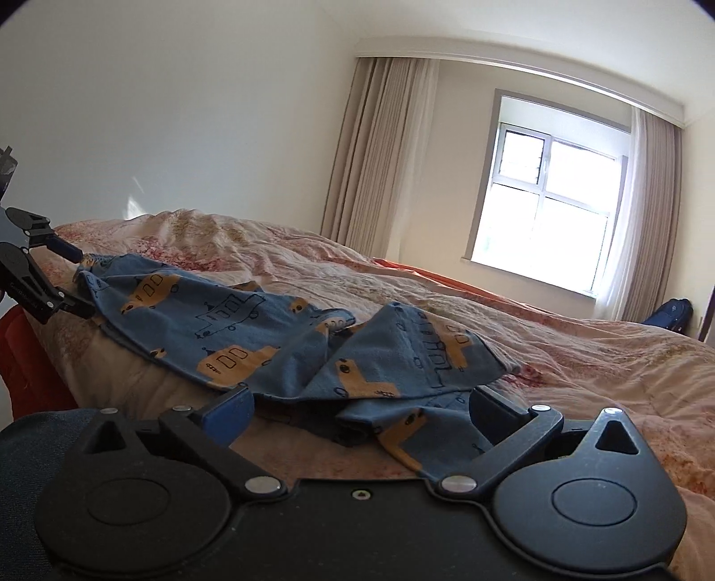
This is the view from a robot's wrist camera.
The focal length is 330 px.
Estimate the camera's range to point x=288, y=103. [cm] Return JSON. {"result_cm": 212.5}
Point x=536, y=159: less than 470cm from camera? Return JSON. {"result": true}
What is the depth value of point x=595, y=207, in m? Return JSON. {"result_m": 2.803}
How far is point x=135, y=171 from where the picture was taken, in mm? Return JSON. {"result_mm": 1272}
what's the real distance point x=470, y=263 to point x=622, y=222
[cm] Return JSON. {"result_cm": 148.7}
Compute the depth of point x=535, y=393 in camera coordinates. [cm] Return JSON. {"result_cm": 32.6}
